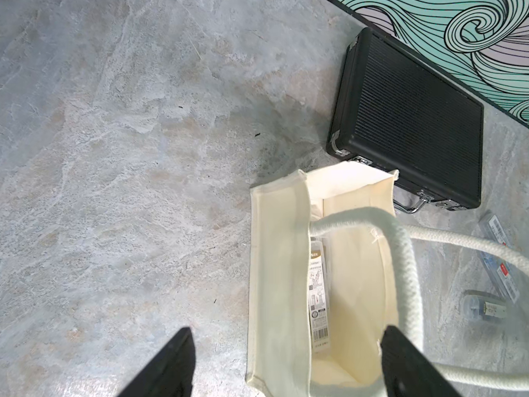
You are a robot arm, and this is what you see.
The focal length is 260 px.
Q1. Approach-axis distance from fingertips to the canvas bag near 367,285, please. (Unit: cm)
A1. 17.4

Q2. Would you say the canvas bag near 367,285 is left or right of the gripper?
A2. right

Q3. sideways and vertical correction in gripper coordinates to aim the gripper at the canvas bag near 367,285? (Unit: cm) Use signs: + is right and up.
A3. [9.7, -16.1]

